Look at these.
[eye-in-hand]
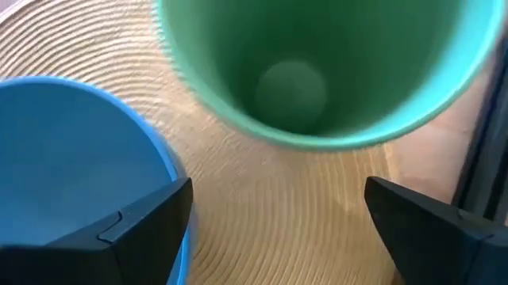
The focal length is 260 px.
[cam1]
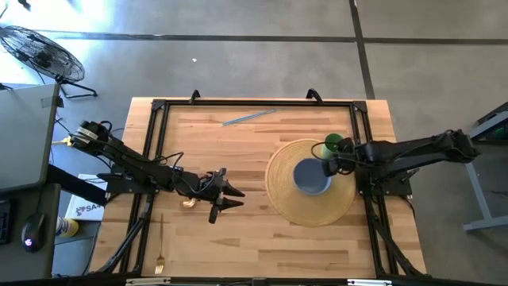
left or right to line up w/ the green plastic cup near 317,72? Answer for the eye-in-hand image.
Right
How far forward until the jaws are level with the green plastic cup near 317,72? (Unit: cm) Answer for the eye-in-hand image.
Approx. 10.0 centimeters
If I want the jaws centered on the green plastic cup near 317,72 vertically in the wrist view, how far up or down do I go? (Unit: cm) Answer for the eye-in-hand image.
Up 3.8 centimeters
